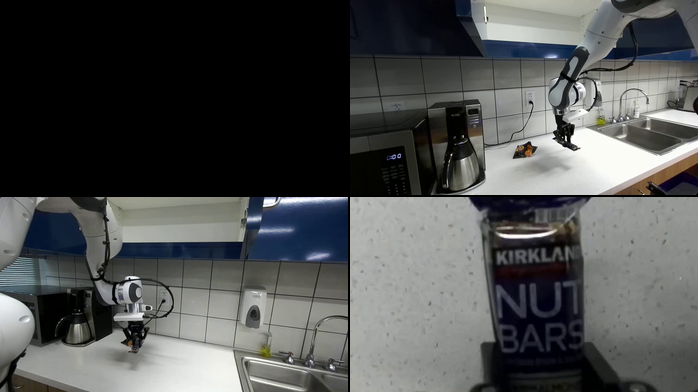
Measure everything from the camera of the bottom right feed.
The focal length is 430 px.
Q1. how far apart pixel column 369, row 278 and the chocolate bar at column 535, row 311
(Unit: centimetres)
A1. They're about 18.0 centimetres apart.

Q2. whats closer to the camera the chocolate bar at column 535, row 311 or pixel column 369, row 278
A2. the chocolate bar at column 535, row 311

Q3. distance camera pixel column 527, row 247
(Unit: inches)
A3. That's 5.5 inches.

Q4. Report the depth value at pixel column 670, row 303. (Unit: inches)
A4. Around 11.8 inches.

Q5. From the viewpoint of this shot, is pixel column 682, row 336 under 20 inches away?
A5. Yes

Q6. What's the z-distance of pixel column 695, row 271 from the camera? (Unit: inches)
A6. It's about 11.7 inches away.

